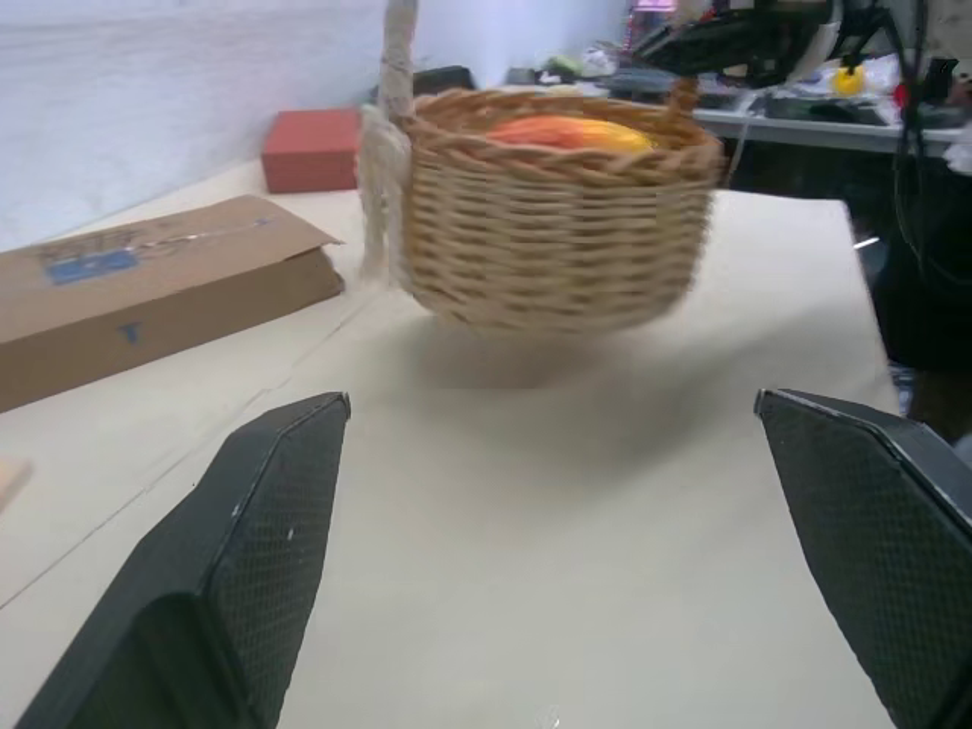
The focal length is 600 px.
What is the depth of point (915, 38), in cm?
33.5
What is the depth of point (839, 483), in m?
0.079
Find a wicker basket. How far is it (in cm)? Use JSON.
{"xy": [521, 239], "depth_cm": 30.1}
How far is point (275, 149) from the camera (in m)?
0.746
